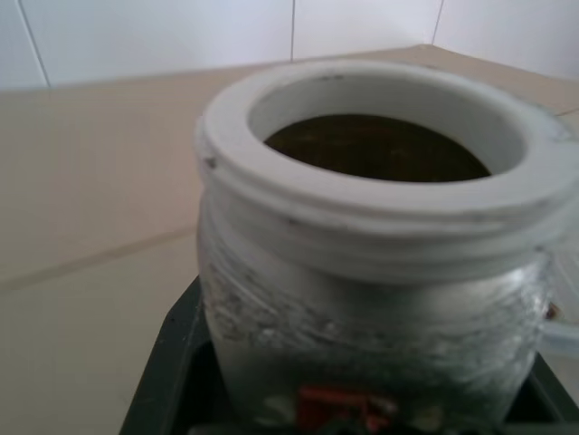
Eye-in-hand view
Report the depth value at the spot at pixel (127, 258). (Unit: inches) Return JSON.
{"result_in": 8.1}

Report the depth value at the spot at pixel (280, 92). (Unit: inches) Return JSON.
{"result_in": 2.6}

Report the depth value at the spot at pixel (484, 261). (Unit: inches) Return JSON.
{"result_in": 2.4}

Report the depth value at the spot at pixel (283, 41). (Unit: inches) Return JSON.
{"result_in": 24.3}

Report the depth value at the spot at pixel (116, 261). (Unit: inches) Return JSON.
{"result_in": 8.0}

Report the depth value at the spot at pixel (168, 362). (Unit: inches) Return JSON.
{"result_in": 2.4}

